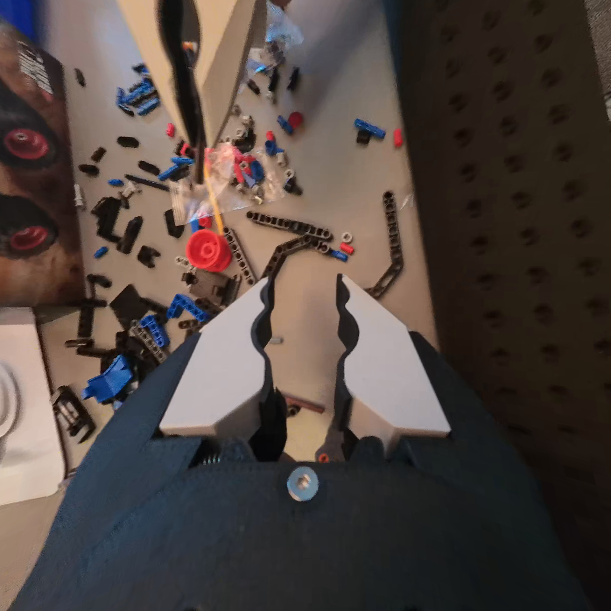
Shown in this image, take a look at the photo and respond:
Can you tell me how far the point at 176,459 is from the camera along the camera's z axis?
0.185ft

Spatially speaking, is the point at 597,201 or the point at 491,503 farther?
the point at 597,201

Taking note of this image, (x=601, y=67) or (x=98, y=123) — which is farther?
(x=601, y=67)

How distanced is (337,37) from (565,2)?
0.444ft

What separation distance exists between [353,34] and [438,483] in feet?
0.90

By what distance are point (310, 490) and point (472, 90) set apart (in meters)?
0.21

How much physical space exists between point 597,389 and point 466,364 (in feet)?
0.20

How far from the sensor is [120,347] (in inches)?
9.26

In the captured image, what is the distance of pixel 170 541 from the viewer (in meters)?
0.04

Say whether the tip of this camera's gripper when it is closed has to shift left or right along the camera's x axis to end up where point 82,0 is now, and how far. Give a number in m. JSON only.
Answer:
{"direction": "left", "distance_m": 0.230}

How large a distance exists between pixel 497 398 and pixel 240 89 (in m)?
0.29

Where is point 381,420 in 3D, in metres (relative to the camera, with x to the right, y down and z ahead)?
(0.019, 0.029, 0.064)

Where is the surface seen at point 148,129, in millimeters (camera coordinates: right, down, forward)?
(-147, -164, 240)

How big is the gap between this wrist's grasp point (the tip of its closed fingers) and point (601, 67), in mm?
1197

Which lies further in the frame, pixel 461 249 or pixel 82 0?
pixel 82 0

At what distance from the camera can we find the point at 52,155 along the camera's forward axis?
247 mm

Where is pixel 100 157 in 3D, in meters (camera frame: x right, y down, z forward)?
(-0.203, -0.147, 0.254)

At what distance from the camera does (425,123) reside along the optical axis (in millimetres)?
161

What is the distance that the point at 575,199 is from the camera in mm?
138

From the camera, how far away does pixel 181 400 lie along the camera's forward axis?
0.227 ft

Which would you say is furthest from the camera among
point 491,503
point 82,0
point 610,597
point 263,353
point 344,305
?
point 82,0

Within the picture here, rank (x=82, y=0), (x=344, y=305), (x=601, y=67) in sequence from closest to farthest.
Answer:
(x=344, y=305)
(x=82, y=0)
(x=601, y=67)

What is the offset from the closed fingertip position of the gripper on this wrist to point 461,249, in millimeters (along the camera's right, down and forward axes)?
(93, -18, 1)

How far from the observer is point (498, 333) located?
5.76 inches

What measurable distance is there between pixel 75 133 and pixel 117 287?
0.558 ft

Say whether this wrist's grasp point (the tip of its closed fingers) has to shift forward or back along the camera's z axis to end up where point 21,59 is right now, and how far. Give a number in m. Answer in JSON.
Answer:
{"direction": "forward", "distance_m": 0.083}

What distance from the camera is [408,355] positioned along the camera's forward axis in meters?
0.08
